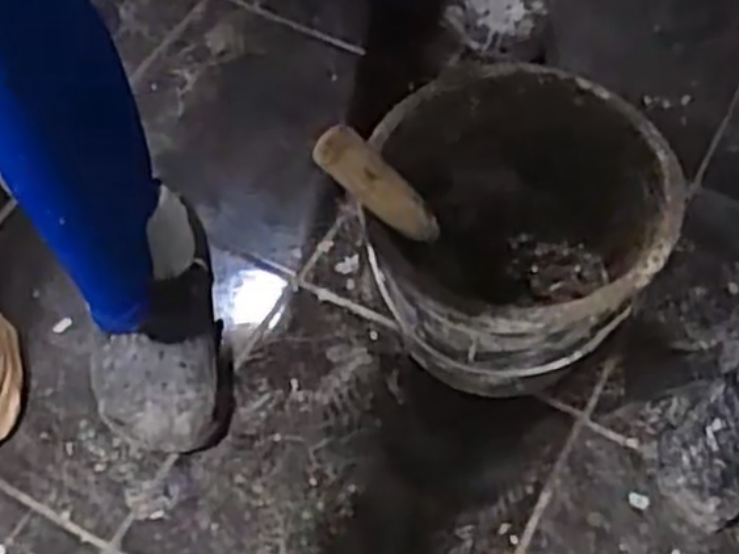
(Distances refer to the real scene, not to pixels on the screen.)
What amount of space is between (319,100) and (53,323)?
0.384m

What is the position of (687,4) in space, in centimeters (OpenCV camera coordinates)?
(62.9, -54.0, 190.0)

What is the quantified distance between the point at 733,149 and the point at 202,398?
0.634 meters

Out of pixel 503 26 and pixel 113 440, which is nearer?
pixel 113 440

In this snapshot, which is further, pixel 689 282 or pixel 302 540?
pixel 689 282

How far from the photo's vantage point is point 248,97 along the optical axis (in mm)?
1092

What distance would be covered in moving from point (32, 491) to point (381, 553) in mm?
309

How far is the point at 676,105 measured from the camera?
3.567 ft

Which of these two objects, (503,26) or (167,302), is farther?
(503,26)

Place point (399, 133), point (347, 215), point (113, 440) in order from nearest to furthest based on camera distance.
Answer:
point (399, 133) → point (113, 440) → point (347, 215)

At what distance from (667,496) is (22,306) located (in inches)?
24.88

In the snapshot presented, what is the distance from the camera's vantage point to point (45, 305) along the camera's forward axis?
940 mm

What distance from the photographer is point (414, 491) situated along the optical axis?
2.755ft

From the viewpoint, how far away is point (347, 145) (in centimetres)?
67.6

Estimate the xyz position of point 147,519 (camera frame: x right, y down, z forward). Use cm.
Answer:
(-19.1, 20.8, 83.1)

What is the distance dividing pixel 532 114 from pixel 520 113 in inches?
0.48

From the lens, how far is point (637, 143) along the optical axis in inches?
31.17

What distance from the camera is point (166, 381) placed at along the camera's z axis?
33.22 inches

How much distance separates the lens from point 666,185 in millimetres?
757

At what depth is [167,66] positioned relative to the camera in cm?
110.3

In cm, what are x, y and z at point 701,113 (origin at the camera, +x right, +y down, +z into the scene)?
(37.8, -18.6, 109.2)

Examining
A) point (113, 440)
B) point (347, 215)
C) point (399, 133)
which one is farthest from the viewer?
point (347, 215)

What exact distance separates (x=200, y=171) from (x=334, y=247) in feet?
0.571
